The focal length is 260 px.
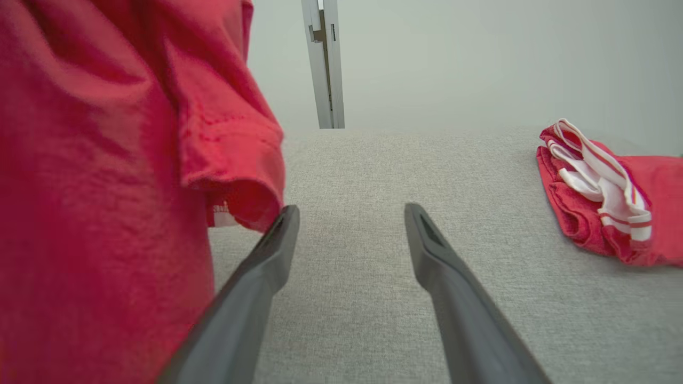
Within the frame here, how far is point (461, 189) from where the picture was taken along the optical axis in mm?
272

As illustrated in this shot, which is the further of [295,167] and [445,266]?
[295,167]

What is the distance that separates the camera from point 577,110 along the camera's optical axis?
65.3cm

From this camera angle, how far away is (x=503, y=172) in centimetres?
29.5

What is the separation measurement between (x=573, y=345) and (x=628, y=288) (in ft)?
0.236

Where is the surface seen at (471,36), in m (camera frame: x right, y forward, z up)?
(0.296, 0.592, 0.355)

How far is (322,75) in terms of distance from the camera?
0.685 m

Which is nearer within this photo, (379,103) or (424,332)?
(424,332)

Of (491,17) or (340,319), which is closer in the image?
(340,319)

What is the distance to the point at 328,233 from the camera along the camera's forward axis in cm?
23.4

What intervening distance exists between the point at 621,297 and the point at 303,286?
22.4 cm

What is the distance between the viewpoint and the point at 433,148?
353 millimetres

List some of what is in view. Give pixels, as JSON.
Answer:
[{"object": "garment", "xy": [106, 159]}]

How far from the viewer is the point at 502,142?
14.21 inches

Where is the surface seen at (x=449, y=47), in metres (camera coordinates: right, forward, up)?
(0.252, 0.612, 0.338)

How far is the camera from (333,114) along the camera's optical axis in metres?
0.746

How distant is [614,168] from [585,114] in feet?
2.023

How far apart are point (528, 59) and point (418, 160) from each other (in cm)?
51.8
